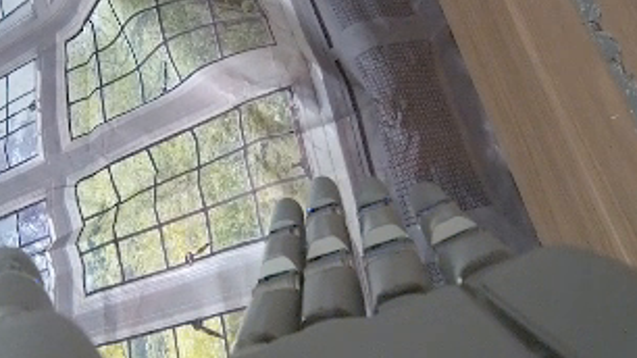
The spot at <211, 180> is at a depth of 22.2 inches.
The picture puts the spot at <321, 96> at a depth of 22.5 inches.
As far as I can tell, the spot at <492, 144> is 23.0 inches from the camera.
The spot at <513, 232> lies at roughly 21.5 inches from the camera.
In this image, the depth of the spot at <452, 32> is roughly 24.8 inches.
